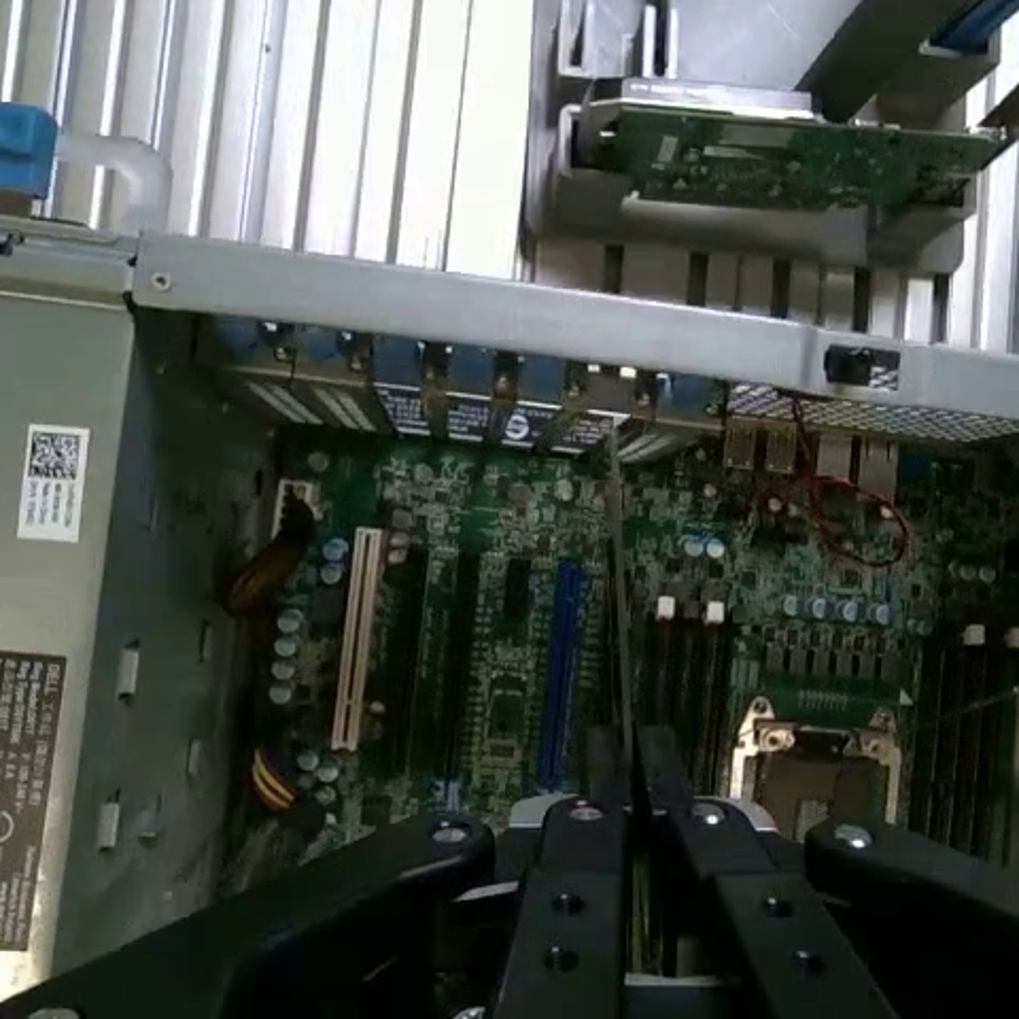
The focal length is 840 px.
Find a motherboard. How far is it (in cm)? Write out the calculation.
Position in the image: (438, 642)
Opposite edges: (255, 638), (927, 635)
Apparent span = sqrt((927 - 255)^2 + (638 - 635)^2) = 672 px
Real span ≈ 28.5 cm
Distance from the camera = focal length * real span / apparent span = 840 * 28.5 / 672 = 35.6 cm
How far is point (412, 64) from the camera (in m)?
0.367
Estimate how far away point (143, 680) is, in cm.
22.2
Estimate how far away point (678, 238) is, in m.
0.380
